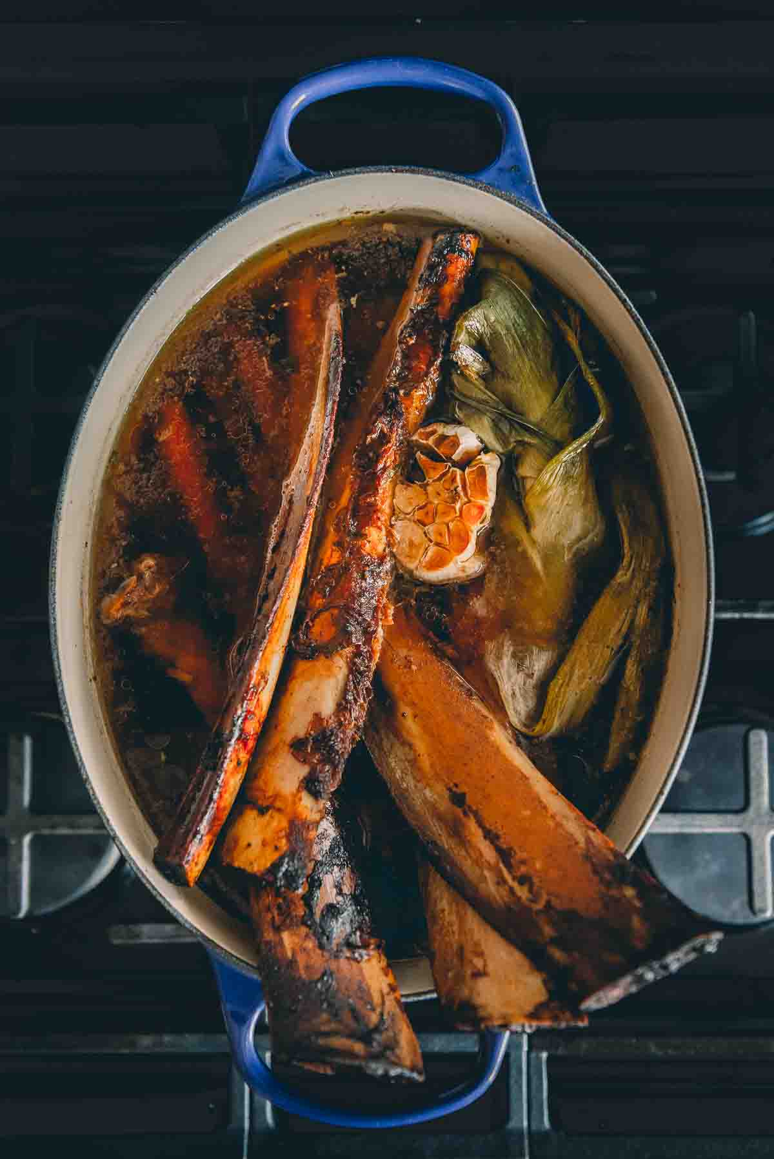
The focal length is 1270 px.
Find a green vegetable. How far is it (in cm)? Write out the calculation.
Pixel: (554, 516)
Opposite edges: (508, 258), (609, 762)
Size in pixels = sqrt((609 - 508)^2 + (762 - 258)^2) = 514 px
Actual size: about 20.3 cm
Depth = focal length * actual size / size in pixels = 1270 * 20.3 / 514 = 50.2 cm
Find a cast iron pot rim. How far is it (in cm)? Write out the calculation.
Pixel: (107, 363)
Opposite edges: (95, 803), (595, 258)
Size in pixels = sqrt((595 - 95)^2 + (803 - 258)^2) = 740 px
Actual size: about 27.7 cm
Depth = focal length * actual size / size in pixels = 1270 * 27.7 / 740 = 47.5 cm
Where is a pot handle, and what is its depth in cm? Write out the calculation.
Pixel: (397, 75)
Opposite edges: (271, 117), (522, 126)
Size in pixels = sqrt((522 - 271)^2 + (126 - 117)^2) = 251 px
Actual size: about 9.5 cm
Depth = focal length * actual size / size in pixels = 1270 * 9.5 / 251 = 48.1 cm
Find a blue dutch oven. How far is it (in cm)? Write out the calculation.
Pixel: (108, 407)
Opposite edges: (287, 1105), (433, 66)
Size in pixels = sqrt((433 - 287)^2 + (1105 - 66)^2) = 1049 px
Actual size: about 40.1 cm
Depth = focal length * actual size / size in pixels = 1270 * 40.1 / 1049 = 48.5 cm
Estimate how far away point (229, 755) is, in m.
0.442
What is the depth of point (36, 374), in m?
0.575
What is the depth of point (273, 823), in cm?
44.3
